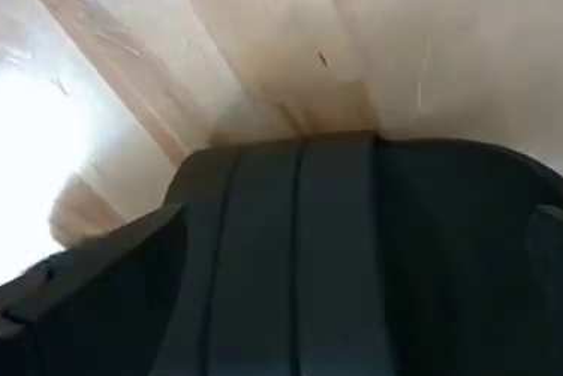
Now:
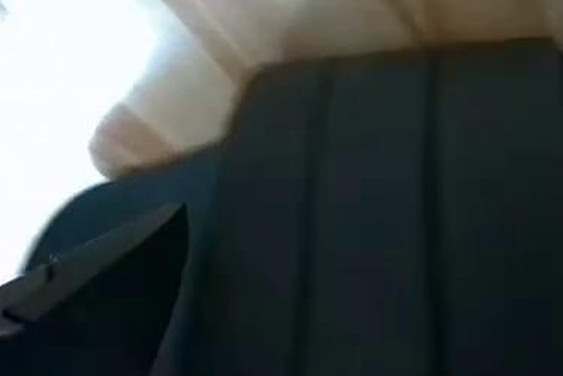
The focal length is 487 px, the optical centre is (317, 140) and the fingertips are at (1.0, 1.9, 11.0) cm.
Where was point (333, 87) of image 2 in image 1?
[239, 166]
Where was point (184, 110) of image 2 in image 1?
[135, 188]
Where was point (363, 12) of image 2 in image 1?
[264, 117]
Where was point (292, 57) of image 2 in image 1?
[214, 145]
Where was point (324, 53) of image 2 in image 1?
[235, 141]
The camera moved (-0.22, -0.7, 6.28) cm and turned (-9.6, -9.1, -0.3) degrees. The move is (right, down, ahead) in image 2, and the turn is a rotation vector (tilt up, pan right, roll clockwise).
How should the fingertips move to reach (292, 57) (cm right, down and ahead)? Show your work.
Match in image 1: (214, 145)
Lens distortion: small
With the camera's turn undone = (214, 145) rotated by (9.6, 9.1, 0.3) degrees = (292, 63)
Parallax in y = 63 - 57 = 6 px, too small to triangulate
Depth ≈ 14.3 cm
Right of the camera = (x - centre x) * depth / focal length = (292 - 317) * 14.3 / 487 = -0.7 cm
Down from the camera = (y - centre y) * depth / focal length = (57 - 140) * 14.3 / 487 = -2.4 cm
From the fingertips = (right, down, depth) - fingertips = (-0.7, -2.4, 14.3) - (1.0, 1.9, 11.0) = (-1.7, -4.3, 3.3) cm
Between the fingers? no
